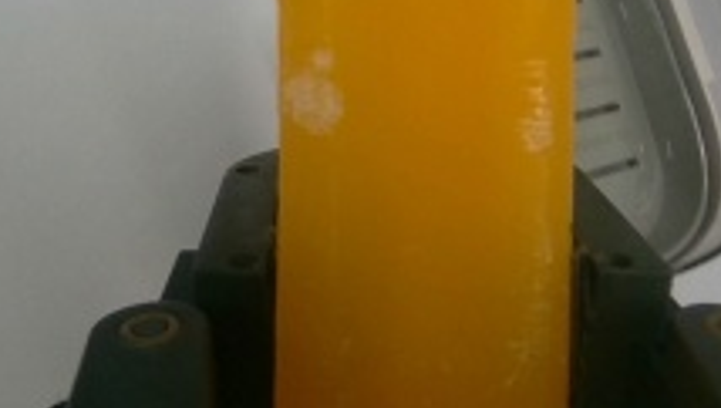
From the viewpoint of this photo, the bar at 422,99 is 0.07 m away.
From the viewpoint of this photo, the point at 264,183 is 0.10 m away.
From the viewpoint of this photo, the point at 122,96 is 0.22 m away.
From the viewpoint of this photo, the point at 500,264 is 0.07 m away.
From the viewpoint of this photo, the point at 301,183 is 0.08 m away.
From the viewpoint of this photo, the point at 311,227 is 0.08 m away.
